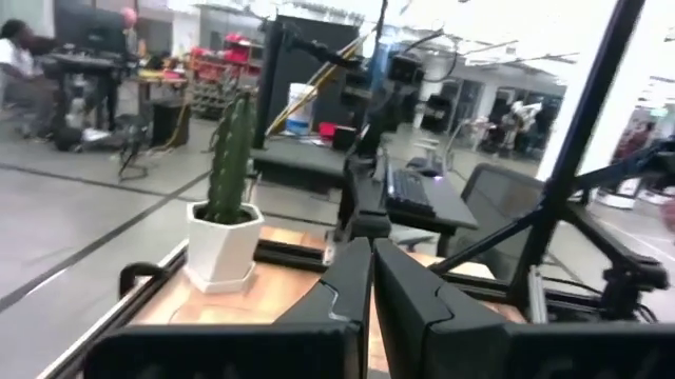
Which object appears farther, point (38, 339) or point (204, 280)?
point (38, 339)

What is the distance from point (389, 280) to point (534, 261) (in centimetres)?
78.0

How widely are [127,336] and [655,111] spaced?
4599 mm

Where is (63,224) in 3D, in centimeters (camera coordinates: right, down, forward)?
(-204.6, 23.7, 249.5)

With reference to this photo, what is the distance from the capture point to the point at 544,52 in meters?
3.539

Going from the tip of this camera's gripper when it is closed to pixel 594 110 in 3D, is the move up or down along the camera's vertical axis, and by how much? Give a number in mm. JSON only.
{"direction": "up", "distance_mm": 161}

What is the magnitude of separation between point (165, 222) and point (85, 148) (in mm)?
1852

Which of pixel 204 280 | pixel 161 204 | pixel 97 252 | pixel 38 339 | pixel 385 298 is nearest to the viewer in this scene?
pixel 385 298

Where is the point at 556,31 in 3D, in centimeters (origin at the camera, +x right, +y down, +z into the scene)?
(220.0, -165.2, 344.1)

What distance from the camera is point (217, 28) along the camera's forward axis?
367.8cm

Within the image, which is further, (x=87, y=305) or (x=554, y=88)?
(x=554, y=88)

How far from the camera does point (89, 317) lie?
1725mm

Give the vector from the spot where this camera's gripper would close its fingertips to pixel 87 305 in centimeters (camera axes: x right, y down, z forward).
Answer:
(-136.4, 58.5, 169.2)

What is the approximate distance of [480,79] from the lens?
3691mm

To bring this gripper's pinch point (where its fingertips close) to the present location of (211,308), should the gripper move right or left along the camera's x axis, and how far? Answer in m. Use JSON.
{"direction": "left", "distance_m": 0.236}

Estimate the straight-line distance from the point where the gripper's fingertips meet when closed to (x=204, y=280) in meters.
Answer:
0.575

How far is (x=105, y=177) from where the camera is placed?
331.2 centimetres

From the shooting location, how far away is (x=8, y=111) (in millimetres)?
3712

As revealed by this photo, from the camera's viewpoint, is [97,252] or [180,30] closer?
[97,252]

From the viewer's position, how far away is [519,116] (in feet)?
12.229

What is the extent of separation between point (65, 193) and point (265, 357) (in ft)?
12.502

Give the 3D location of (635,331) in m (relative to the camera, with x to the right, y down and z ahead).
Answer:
(0.030, 0.014, 0.035)

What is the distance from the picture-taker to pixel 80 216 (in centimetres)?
264.7

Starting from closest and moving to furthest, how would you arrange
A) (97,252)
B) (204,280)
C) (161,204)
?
(204,280) < (97,252) < (161,204)

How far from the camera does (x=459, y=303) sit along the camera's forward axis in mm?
64

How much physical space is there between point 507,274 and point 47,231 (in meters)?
2.935

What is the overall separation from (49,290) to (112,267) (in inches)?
12.66
